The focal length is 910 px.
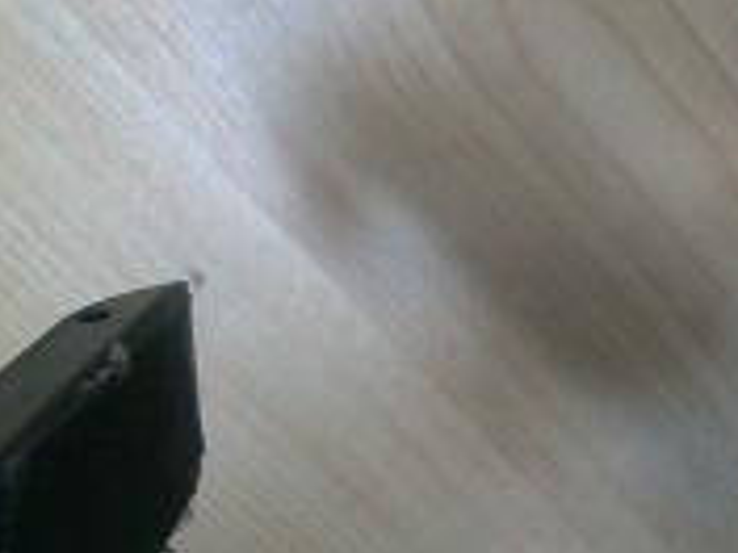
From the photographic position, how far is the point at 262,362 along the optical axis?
141mm

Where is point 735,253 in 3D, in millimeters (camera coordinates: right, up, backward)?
(51, 3, -121)

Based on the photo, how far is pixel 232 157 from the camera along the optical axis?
0.13 meters

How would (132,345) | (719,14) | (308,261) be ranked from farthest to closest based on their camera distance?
(308,261)
(719,14)
(132,345)

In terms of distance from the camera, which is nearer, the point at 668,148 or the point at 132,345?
the point at 132,345

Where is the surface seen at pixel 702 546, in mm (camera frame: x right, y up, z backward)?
(53, -43, -138)

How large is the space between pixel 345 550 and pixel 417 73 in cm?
7.9

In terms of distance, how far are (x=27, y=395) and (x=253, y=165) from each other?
61 mm

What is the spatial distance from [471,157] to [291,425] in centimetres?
5.2

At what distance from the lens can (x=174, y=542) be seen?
0.515 ft

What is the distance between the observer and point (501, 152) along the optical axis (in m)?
0.12

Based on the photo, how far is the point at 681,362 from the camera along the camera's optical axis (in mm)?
128

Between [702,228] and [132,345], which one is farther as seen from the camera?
[702,228]

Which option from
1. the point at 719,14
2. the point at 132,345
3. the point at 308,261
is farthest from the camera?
the point at 308,261

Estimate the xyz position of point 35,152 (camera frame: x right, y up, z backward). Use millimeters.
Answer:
(-47, 18, -136)

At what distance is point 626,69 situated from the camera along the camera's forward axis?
115 millimetres

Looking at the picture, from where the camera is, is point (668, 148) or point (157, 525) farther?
point (668, 148)

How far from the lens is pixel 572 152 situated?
4.74 inches

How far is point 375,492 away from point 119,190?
0.06m

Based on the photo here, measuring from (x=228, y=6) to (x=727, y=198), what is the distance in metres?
0.07

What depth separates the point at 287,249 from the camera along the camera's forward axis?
0.438ft

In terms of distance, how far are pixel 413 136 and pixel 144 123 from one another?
37 mm

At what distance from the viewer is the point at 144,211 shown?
0.14 m
